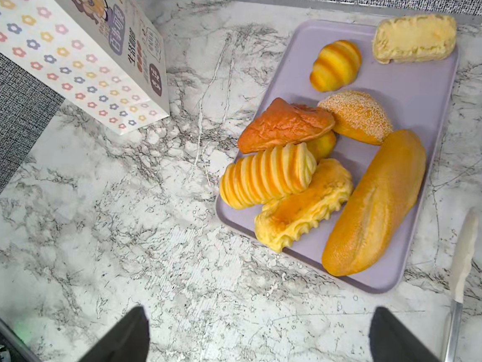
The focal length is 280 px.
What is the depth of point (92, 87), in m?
0.443
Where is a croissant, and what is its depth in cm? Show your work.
Position in the image: (269, 175)
Edge pixels: (260, 152), (274, 199)
Size in the image = √((274 − 260)² + (199 − 152)²) = 49 px
True size ≈ 6.1 cm
Distance from the camera = focal length × true size / size in the image = 280 × 6.1 / 49 = 34.9 cm
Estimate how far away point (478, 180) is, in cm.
36.1
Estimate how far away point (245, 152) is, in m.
0.429
